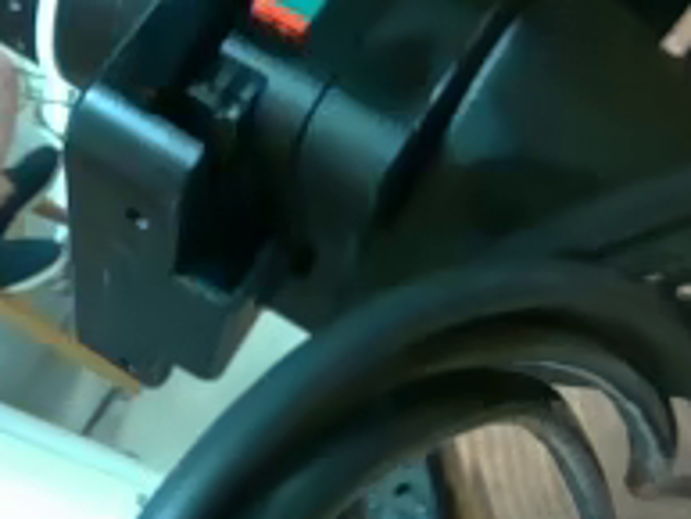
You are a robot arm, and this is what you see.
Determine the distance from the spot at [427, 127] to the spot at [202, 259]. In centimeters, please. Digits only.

2.5

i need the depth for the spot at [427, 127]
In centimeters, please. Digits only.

11.2

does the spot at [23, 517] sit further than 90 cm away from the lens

no

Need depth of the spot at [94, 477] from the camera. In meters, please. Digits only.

0.415

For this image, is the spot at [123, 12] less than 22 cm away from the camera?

yes

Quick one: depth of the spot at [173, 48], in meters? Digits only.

0.107

